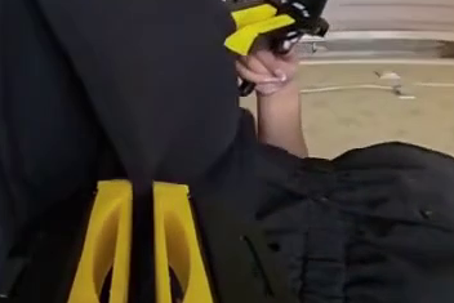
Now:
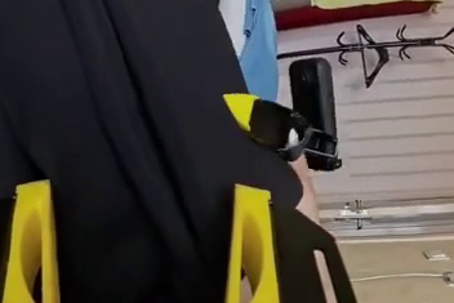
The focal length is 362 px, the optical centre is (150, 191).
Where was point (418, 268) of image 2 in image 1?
[370, 82]
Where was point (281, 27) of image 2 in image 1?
out of view
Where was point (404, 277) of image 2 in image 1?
[356, 89]
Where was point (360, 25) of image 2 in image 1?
out of view
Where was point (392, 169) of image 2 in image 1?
out of view
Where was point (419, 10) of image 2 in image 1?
out of view
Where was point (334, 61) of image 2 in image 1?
out of view
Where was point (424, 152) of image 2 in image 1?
out of view
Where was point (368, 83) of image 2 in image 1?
out of view
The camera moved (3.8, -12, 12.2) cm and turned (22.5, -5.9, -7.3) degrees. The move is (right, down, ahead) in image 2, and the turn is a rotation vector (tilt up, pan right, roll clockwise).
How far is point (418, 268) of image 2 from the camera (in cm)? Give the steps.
In image 1: (370, 82)
Lens distortion: too large to triangulate
Depth by eye ≈ 128.9 cm
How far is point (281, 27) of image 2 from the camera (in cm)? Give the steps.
In image 1: out of view, so can't triangulate
Depth by eye ≈ 240.9 cm
